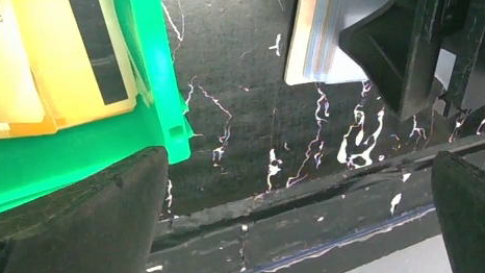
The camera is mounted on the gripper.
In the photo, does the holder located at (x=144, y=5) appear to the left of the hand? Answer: Yes.
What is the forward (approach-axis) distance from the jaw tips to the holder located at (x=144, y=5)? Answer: 50mm.
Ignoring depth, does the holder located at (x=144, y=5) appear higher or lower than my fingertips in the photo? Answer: Higher.
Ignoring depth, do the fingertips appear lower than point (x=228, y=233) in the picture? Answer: No.
